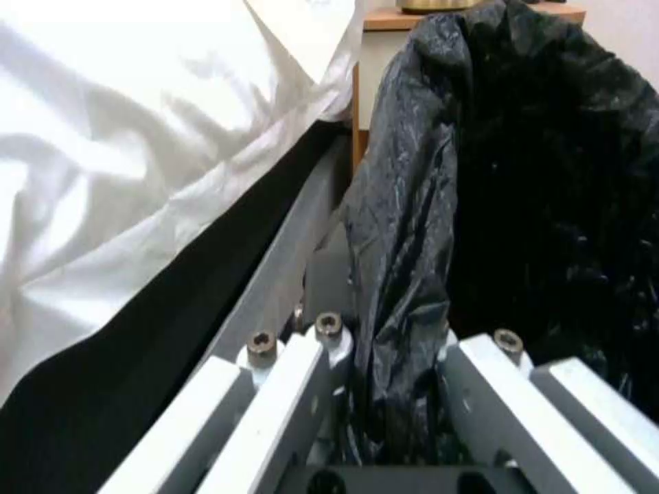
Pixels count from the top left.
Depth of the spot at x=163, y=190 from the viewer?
264 millimeters
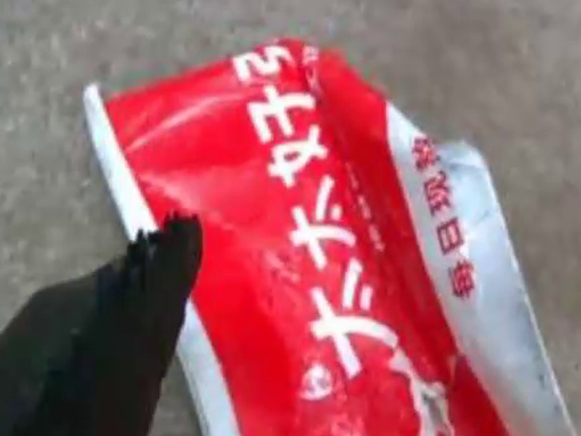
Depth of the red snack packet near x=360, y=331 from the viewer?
181 millimeters
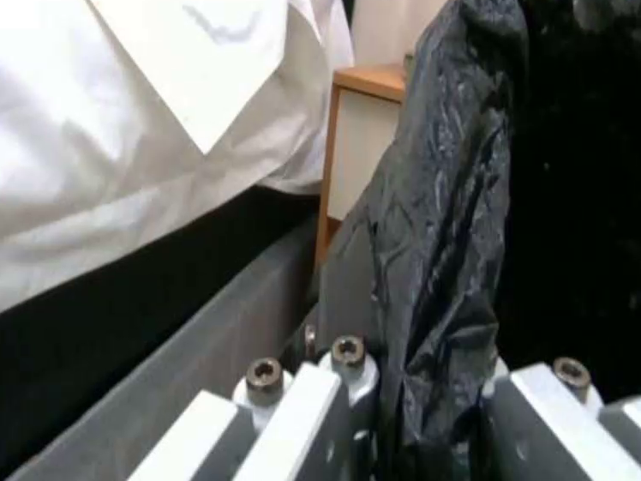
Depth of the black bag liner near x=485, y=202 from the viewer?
110 millimeters
